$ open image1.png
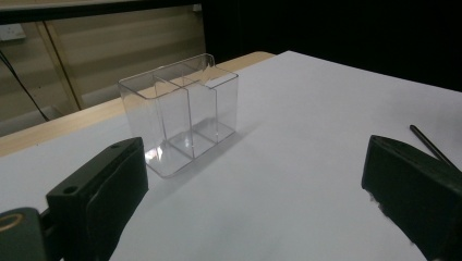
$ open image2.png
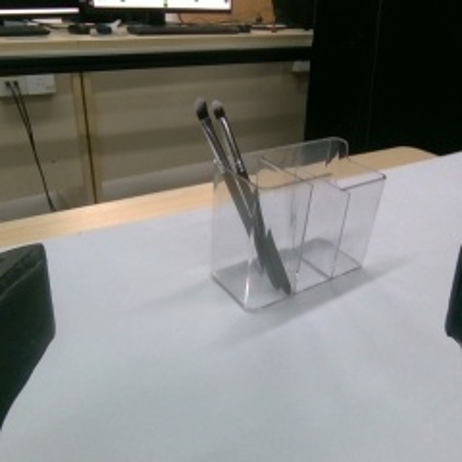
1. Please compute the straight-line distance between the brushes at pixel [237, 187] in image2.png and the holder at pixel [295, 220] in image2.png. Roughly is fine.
From the brushes at pixel [237, 187] in image2.png to the holder at pixel [295, 220] in image2.png it is 46 millimeters.
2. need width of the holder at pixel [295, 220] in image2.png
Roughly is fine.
The real-world width of the holder at pixel [295, 220] in image2.png is close to 131 millimeters.
